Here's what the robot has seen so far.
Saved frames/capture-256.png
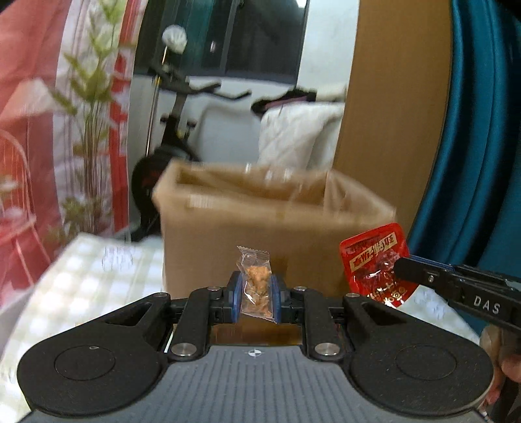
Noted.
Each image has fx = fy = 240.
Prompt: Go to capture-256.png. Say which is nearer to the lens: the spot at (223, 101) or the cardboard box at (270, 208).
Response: the cardboard box at (270, 208)

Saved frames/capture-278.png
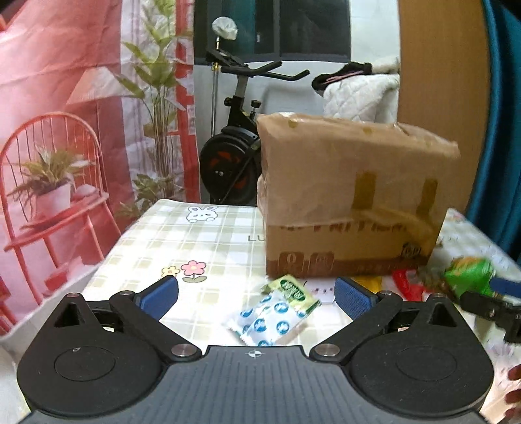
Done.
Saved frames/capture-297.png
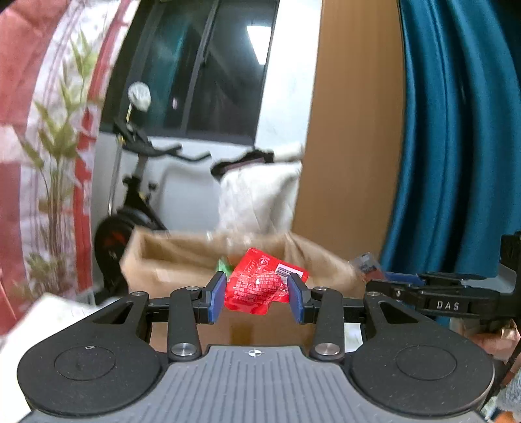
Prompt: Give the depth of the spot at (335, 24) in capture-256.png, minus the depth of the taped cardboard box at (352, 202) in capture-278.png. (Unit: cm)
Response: 64.8 centimetres

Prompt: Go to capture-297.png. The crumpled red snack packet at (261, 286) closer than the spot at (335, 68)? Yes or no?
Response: yes

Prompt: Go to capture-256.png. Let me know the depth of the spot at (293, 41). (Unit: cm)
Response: 108.1 centimetres

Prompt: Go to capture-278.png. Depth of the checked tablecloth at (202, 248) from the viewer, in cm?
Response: 40.9 centimetres

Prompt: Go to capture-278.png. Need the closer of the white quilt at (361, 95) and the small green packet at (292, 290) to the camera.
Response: the small green packet

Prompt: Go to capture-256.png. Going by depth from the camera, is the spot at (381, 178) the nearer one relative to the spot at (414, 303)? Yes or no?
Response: no

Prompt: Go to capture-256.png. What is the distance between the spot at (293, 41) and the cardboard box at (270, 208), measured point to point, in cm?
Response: 131.5 centimetres

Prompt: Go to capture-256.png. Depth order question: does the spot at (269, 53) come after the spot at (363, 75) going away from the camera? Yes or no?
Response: yes

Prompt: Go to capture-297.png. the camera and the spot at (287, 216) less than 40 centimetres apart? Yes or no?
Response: no

